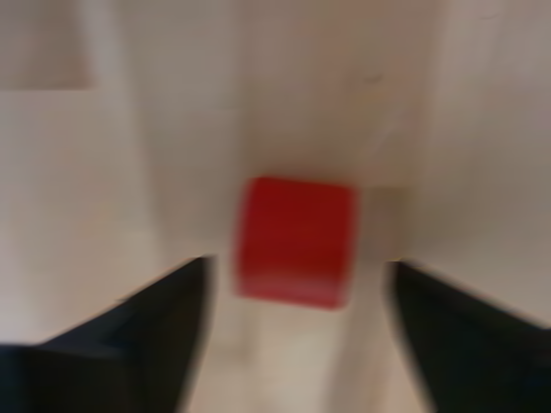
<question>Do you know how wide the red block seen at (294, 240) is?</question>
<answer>3.0 cm</answer>
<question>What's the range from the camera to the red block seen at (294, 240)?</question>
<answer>9.7 cm</answer>
